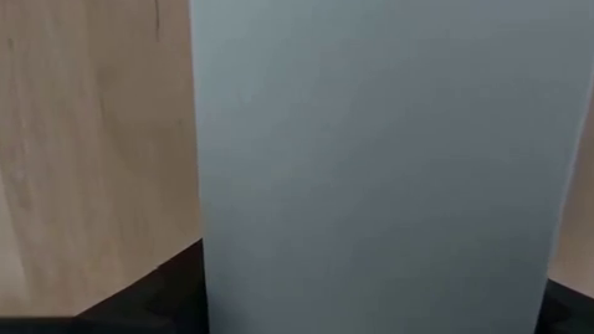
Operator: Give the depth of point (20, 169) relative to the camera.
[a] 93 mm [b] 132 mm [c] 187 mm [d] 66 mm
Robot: b
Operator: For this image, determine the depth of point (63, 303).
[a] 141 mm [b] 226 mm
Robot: a
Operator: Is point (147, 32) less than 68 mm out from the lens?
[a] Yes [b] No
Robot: b
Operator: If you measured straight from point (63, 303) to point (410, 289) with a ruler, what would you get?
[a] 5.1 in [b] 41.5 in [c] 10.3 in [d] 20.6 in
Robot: a
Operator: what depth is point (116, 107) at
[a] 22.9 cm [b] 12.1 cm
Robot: b
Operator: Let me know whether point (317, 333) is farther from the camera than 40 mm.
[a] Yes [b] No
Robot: a
